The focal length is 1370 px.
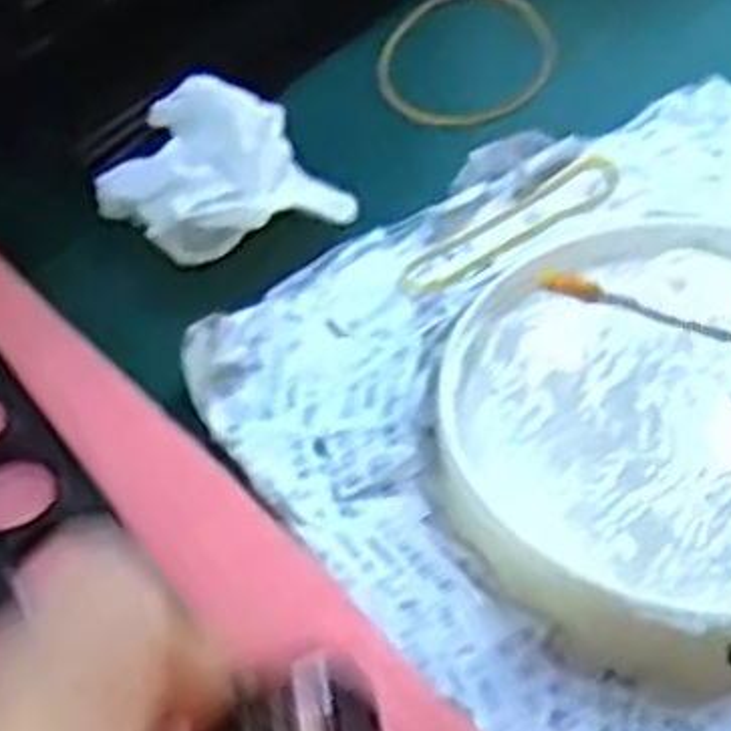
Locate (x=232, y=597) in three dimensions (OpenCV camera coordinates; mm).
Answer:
(-29, 51, 297)

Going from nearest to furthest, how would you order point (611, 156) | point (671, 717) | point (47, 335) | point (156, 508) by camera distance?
point (671, 717) < point (156, 508) < point (47, 335) < point (611, 156)

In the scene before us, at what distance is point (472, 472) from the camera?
0.313m

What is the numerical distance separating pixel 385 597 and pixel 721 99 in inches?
7.93

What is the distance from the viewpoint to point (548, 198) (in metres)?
0.392

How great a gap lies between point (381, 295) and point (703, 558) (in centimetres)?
11.7

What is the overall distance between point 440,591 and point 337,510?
3.2 cm

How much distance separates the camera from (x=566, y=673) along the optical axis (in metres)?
0.293

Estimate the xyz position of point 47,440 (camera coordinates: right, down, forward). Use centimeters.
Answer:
(-7.7, 1.8, 32.7)

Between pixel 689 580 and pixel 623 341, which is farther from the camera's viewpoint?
pixel 623 341

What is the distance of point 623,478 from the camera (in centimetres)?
31.4

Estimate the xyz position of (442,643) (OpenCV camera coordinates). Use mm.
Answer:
(17, 61, 298)

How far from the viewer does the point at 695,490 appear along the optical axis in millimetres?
312

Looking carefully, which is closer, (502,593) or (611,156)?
(502,593)

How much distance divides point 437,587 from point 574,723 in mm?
43

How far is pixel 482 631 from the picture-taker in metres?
0.300

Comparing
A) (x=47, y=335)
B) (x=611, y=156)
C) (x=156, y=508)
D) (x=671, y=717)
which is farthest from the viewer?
(x=611, y=156)

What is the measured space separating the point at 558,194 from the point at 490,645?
0.148m

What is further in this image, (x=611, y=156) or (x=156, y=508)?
(x=611, y=156)

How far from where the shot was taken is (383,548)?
0.315 meters

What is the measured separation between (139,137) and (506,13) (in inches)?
5.46

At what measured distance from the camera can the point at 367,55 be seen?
0.446 metres

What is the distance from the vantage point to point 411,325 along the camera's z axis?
36.1 centimetres
